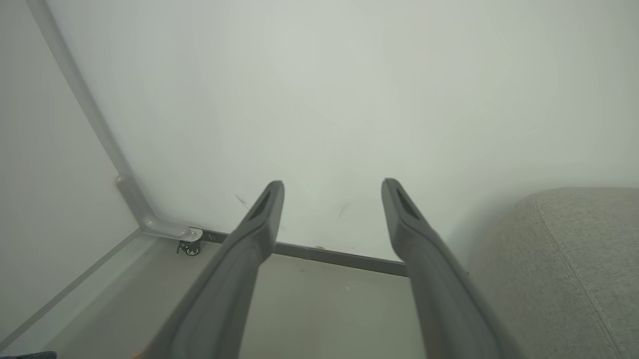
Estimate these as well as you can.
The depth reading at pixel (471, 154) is 40.1 cm.
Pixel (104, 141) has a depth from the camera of 60.5 cm.
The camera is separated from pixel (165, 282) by 65.6 cm.
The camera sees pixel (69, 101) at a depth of 52.6 cm.
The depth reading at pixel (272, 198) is 9.7 cm.
